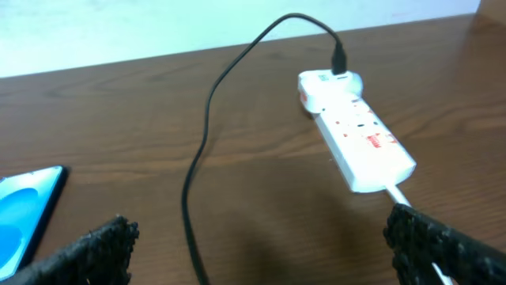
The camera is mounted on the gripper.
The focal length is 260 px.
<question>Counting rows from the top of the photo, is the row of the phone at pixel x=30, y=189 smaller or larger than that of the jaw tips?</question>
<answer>smaller</answer>
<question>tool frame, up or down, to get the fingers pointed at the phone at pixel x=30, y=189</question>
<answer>down</answer>
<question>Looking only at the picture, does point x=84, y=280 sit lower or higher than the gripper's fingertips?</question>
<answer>lower</answer>
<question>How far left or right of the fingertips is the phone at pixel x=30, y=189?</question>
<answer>0.248 m left</answer>
